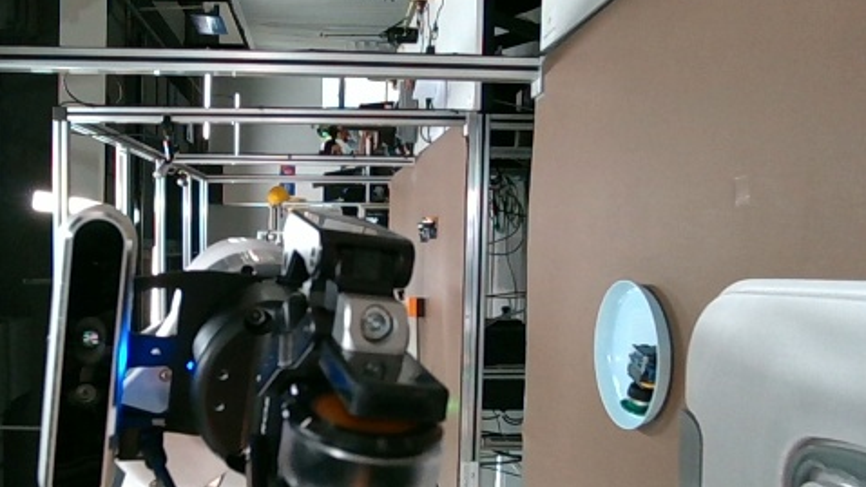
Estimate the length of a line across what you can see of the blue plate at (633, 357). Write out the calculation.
Actual size ≈ 18.2 cm
Edges: (633, 281), (633, 429)
Size in the image = 429 - 281 = 148 px
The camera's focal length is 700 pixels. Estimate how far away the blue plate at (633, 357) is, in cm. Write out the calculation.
Depth = focal length · actual size / size in the image = 700 · 18.2 / 148 = 86.1 cm
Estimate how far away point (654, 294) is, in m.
0.843
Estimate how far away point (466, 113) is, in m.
2.118
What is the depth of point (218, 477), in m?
0.377
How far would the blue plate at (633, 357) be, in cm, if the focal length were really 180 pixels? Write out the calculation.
Depth = focal length · actual size / size in the image = 180 · 18.2 / 148 = 22.1 cm
